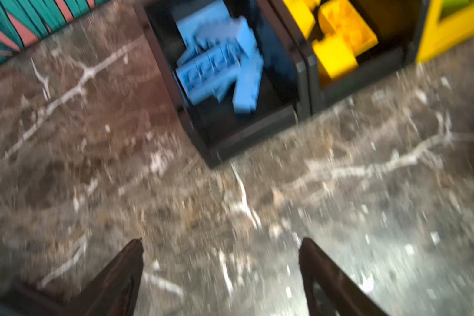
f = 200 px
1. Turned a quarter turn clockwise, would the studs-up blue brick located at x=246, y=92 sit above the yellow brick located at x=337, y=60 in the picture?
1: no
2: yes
2
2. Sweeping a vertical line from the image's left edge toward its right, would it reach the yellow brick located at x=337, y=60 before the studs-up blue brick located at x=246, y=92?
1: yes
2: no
2
